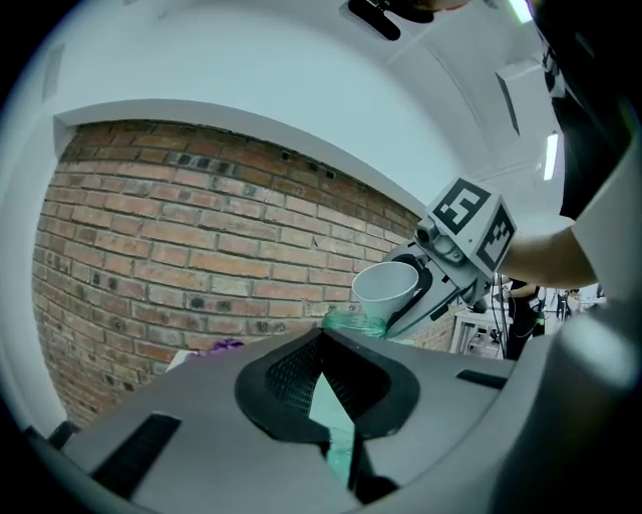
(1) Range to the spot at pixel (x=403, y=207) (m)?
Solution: 0.801
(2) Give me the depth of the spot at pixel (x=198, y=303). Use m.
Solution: 0.343
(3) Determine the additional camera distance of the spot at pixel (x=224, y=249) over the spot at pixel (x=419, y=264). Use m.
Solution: 0.210
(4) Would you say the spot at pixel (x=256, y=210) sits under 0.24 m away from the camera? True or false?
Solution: false
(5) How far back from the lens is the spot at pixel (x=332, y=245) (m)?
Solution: 0.555
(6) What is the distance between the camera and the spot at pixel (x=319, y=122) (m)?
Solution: 0.393
